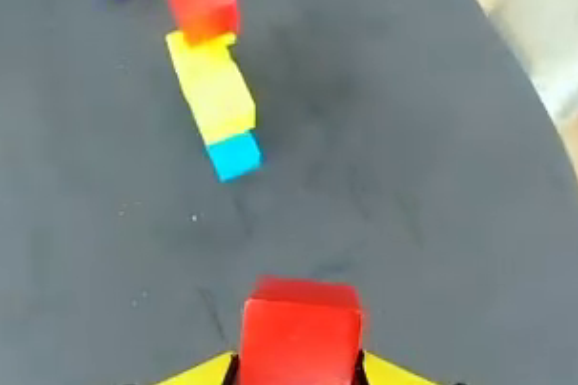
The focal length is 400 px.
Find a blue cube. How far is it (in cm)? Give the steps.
Position in the image: (235, 157)
Edge pixels: (215, 164), (259, 146)
Size in pixels = √((259 - 215)² + (164 - 146)²) = 48 px
Actual size ≈ 3.1 cm
Depth = focal length · actual size / size in pixels = 400 · 3.1 / 48 = 25.8 cm
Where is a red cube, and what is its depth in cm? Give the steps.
Position in the image: (300, 324)
Edge pixels: (242, 339), (360, 351)
Size in pixels = √((360 - 242)² + (351 - 339)²) = 119 px
Actual size ≈ 2.9 cm
Depth = focal length · actual size / size in pixels = 400 · 2.9 / 119 = 9.7 cm
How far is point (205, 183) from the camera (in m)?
0.28
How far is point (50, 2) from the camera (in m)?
0.30
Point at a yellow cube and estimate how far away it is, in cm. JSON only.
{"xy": [218, 100], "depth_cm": 20.2}
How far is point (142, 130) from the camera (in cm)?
28.4
